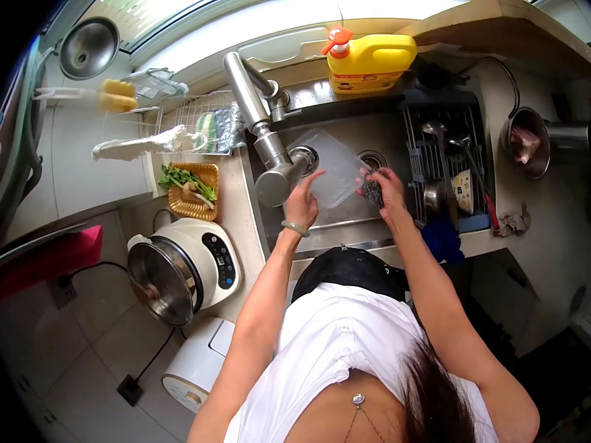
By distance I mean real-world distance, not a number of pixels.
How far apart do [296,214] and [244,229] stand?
184mm

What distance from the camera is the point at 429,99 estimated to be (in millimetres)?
453

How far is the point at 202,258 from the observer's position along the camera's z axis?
1.772 ft

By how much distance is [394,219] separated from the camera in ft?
1.36

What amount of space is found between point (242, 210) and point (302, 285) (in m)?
0.25

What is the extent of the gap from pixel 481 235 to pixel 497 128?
319 mm

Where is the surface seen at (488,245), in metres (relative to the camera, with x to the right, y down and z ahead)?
(0.558, 0.062, 0.482)

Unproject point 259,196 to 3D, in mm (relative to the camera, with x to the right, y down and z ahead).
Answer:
(-27, -19, 170)

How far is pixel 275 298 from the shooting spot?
41.0 centimetres

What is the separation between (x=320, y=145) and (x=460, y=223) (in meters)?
0.43

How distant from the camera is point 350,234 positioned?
763 mm

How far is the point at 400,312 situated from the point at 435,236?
0.23m

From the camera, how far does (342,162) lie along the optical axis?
530 millimetres

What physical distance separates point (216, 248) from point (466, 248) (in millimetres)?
680

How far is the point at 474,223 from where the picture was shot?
47.6 cm

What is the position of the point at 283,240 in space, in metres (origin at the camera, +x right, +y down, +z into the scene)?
(-0.025, 0.040, 0.469)

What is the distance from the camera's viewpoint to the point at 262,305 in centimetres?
39.1

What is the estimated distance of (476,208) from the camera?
19.90 inches
